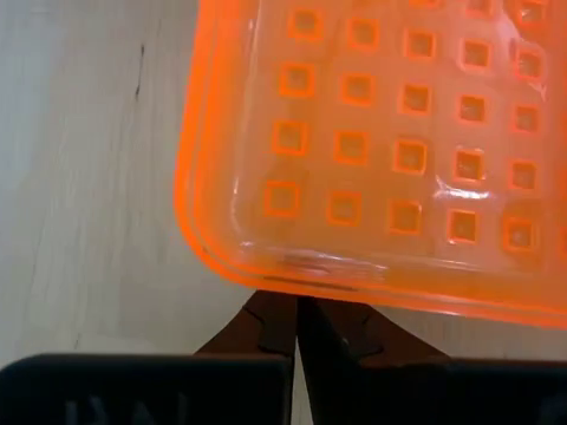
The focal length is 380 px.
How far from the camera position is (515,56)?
130 mm

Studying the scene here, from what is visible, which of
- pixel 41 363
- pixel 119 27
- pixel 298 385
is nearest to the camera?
pixel 41 363

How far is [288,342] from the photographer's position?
0.207ft

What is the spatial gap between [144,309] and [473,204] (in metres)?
0.113

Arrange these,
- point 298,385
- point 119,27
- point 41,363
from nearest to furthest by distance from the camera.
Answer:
point 41,363
point 298,385
point 119,27

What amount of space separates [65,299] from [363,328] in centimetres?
10.9

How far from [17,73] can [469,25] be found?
167 mm

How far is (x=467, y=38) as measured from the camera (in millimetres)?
131

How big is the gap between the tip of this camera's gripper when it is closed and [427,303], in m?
0.044

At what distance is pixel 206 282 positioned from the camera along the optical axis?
12.6 cm

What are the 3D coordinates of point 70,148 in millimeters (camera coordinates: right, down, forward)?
(-79, -24, 136)

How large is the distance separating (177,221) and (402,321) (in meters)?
0.081

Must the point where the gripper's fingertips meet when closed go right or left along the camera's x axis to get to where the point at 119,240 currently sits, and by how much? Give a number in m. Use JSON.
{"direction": "left", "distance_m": 0.061}

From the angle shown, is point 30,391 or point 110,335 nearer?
point 30,391

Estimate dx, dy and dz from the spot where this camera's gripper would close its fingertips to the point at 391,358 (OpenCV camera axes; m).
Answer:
(0.013, 0.002, -0.052)

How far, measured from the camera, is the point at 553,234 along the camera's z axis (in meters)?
0.123

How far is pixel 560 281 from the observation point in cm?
12.2

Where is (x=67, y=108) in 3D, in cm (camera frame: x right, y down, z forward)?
(-8.1, -3.9, 13.9)

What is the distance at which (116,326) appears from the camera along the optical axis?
0.412 ft

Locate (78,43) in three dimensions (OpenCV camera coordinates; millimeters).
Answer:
(-79, -65, 142)

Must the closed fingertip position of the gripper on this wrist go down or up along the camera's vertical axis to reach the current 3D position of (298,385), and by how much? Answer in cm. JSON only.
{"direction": "down", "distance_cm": 3.3}

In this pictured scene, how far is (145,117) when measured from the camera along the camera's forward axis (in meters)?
0.136

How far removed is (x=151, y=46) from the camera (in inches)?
5.52

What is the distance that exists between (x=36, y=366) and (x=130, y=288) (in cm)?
9.9

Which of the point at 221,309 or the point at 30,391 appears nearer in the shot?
the point at 30,391

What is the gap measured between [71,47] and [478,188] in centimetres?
15.6

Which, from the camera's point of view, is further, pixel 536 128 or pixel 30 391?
pixel 536 128
